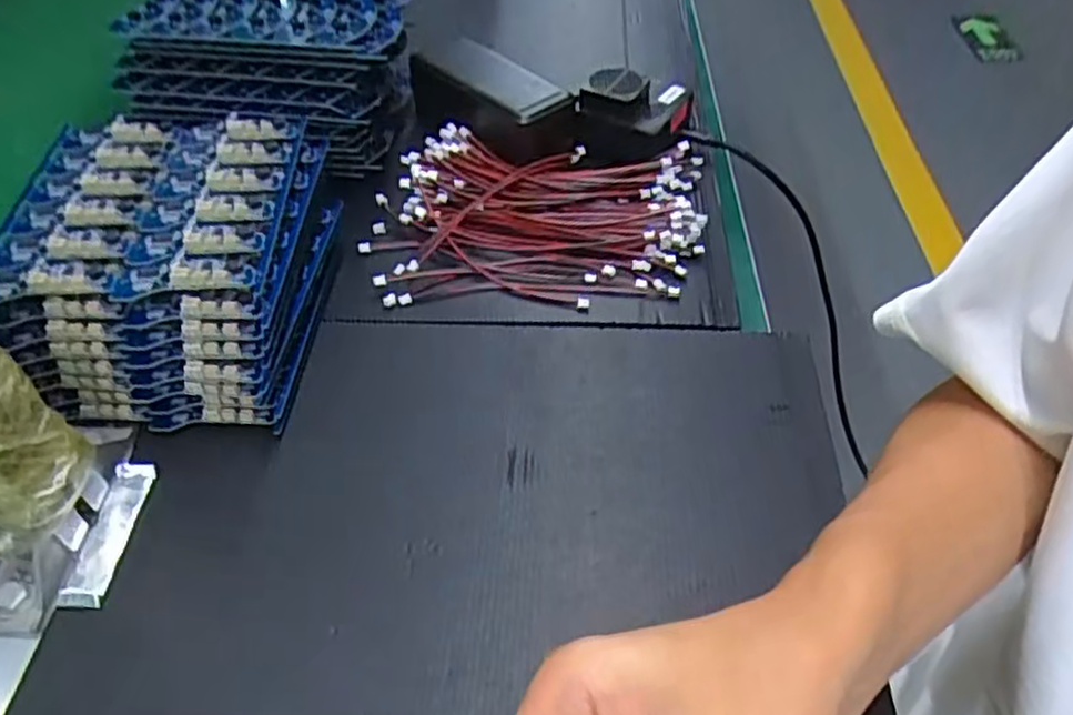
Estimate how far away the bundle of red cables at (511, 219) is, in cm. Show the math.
Endpoints: (355, 247), (703, 254)
Physical size ≈ 22.6 cm
Size in pixels = sqrt((703 - 355)^2 + (254 - 247)^2) = 348 px
Focal length ≈ 770 px
Distance from the camera = focal length * physical size / size in pixels = 770 * 22.6 / 348 = 50.0 cm
